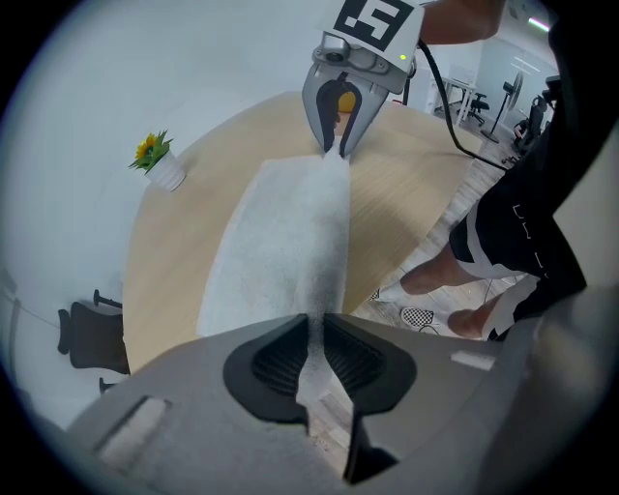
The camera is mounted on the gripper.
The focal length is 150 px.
Along the camera's viewing axis, the cloth located at (281, 242) is 16.2 centimetres out.
Along the camera's viewing axis, the spot at (349, 348) is 7.5 centimetres out.
Along the camera's viewing axis, the spot at (180, 233) is 22.7 centimetres out.
Along the camera's viewing axis, the spot at (250, 312) is 14.2 centimetres out.
